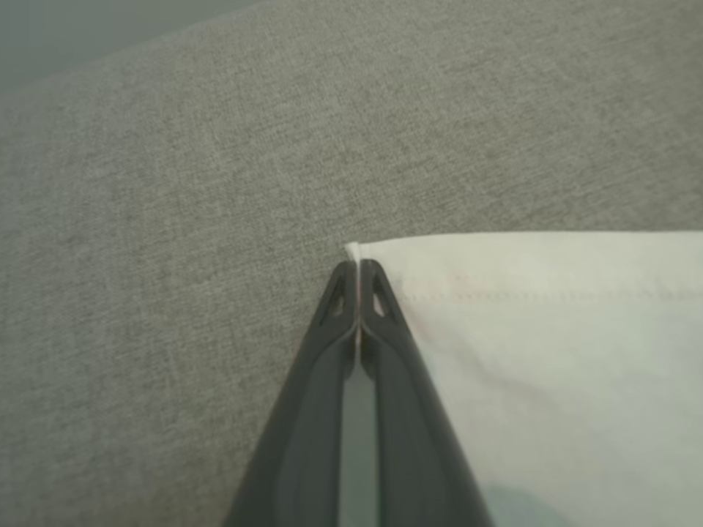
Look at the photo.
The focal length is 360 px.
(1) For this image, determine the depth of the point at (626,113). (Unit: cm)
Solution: It's 10.6 cm away.
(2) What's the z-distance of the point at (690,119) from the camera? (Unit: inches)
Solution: 4.1 in or so.
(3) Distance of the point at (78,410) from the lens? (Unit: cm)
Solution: I'd estimate 8.8 cm.
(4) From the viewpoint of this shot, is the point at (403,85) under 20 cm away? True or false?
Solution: true
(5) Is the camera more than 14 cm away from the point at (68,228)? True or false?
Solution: false
